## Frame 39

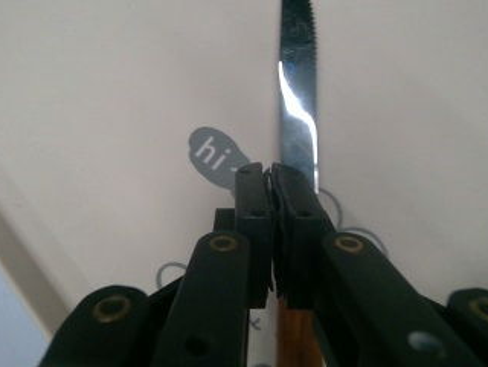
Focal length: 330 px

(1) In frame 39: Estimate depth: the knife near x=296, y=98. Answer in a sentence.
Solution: Its depth is about 13.7 cm.
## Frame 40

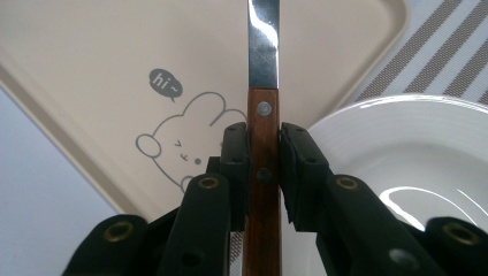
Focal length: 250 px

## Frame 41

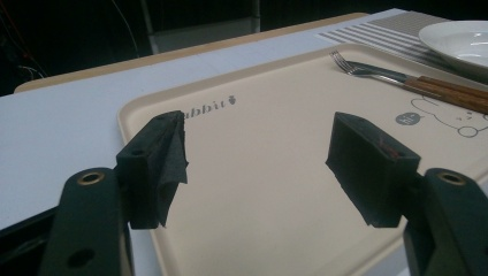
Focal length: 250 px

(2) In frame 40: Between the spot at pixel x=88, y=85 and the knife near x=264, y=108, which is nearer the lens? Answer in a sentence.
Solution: That's the knife near x=264, y=108.
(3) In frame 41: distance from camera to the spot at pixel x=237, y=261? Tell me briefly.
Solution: Roughly 15.5 cm from the viewpoint.
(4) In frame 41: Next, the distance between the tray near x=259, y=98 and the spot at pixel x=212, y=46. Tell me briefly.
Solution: About 25.7 cm.
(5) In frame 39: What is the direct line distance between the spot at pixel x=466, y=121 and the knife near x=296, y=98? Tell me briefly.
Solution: Looks like 6.7 cm.
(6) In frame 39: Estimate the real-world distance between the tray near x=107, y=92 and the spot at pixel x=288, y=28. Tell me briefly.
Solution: Around 8.3 cm, point to point.
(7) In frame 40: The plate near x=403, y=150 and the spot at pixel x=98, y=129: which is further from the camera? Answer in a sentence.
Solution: The spot at pixel x=98, y=129 is more distant.
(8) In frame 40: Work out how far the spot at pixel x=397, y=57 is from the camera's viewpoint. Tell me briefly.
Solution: About 19.9 cm.
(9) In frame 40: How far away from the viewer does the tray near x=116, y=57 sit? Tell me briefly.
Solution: Looks like 20.4 cm.
